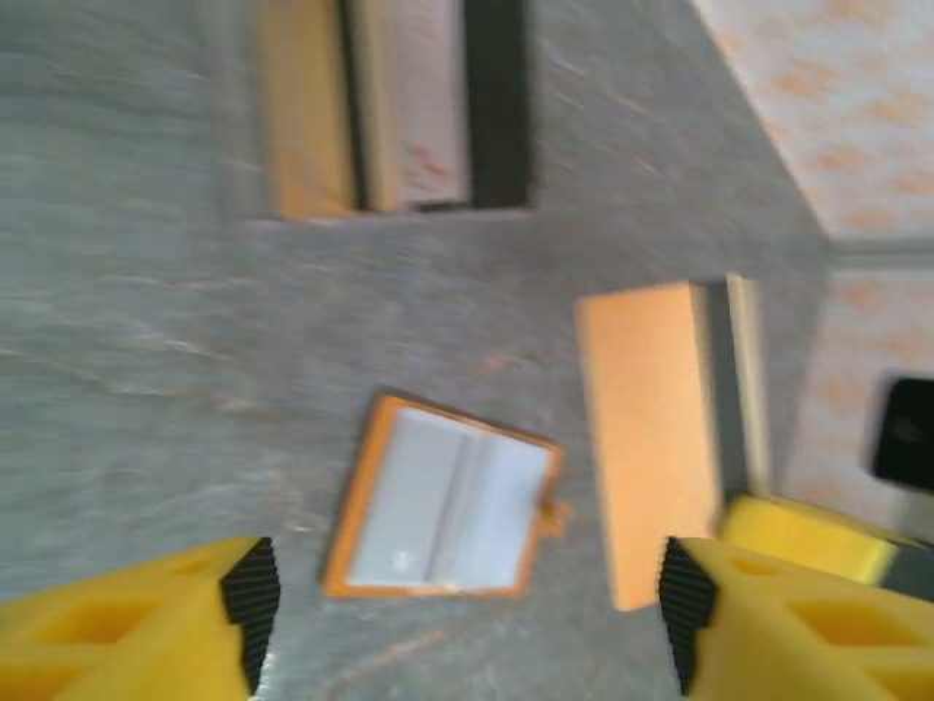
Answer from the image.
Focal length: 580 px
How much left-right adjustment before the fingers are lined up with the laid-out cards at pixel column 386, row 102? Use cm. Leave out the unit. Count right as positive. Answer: -3
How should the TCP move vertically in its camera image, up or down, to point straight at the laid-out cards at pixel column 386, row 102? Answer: up
